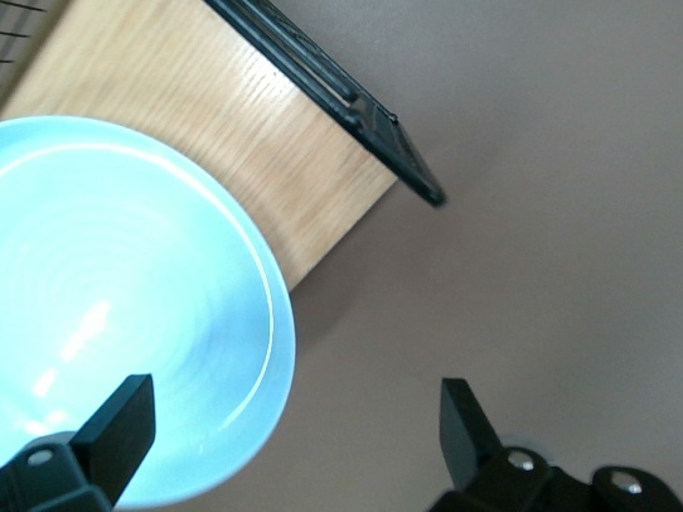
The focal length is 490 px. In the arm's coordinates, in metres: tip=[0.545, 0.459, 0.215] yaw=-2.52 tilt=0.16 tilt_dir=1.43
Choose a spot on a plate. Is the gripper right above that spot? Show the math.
Plate: at (92, 260)
Where the gripper would land: (350, 221)
Offset right in the image: about -0.106 m
Offset up in the image: about 0.023 m (measured in the arm's xy plane; from this camera angle, the point appears below the landing spot)
Image right, in the arm's axes = (cos(yaw), sin(yaw)) = (cos(-2.52), sin(-2.52)) = (-0.813, -0.582)
Image up, in the arm's axes = (-sin(yaw), cos(yaw)) = (0.582, -0.813)
Move = offset right * image right + offset up * image up = -0.106 * (-0.813, -0.582) + 0.023 * (0.582, -0.813) = (0.100, 0.043) m
Target = tip + move = (0.545, 0.459) + (0.100, 0.043) = (0.645, 0.502) m
Length of the move = sqrt(0.100^2 + 0.043^2) = 0.109 m
Lined up (within 0.02 m)? 0.109 >= 0.02, so no
